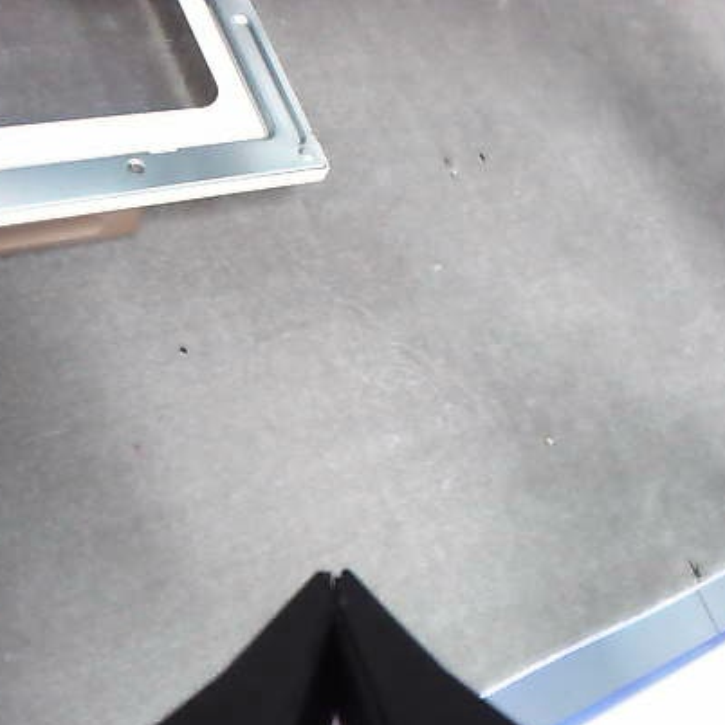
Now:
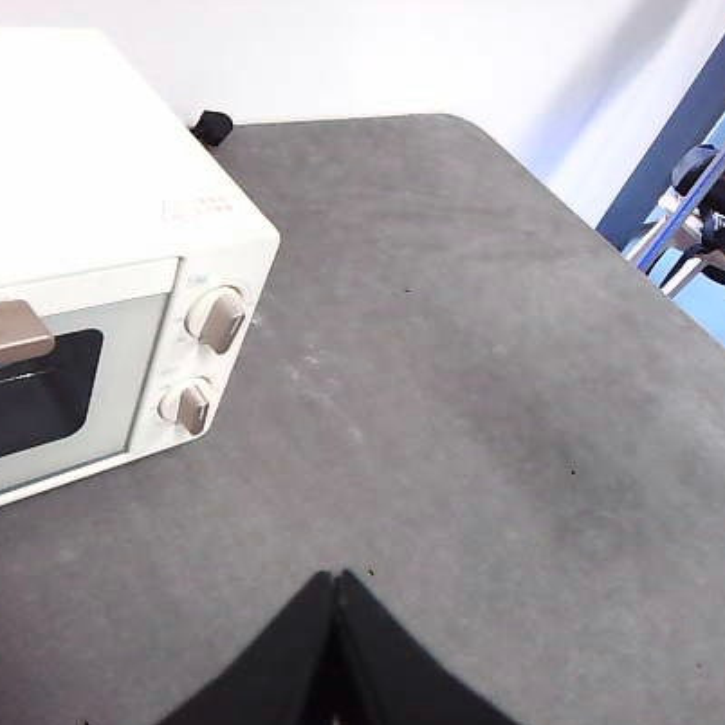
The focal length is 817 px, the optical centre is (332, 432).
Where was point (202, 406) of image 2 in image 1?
out of view
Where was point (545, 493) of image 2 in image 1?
[722, 133]
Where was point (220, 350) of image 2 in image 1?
out of view
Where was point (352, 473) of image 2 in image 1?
[486, 40]
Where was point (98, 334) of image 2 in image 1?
out of view
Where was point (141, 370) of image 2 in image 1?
out of view
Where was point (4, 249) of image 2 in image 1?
out of view
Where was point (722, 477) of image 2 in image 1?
out of view
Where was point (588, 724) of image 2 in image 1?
[700, 385]
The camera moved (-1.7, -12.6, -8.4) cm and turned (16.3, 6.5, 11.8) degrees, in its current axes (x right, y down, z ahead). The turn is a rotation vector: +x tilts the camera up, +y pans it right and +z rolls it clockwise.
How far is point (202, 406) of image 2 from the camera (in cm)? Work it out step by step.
Match in image 1: out of view, so can't triangulate
Depth by eye ≈ 49.7 cm
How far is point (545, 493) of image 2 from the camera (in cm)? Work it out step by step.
Match in image 1: (722, 133)
Lens distortion: small
With the camera's turn undone = (722, 133) rotated by (-16.3, -6.5, -11.8) degrees = (553, 328)
Shift in y = 328 - 493 = -165 px
Pixels from centre = 328 - 432 = -104 px
Depth = (focal length × move down - pixels from centre × move ahead) / shift = (817 × (-12.6) - (-104) × (-8.4)) / (-165) = (-10294.2 - 873.6) / (-165) = -11167.8 / (-165) = 67.7 cm
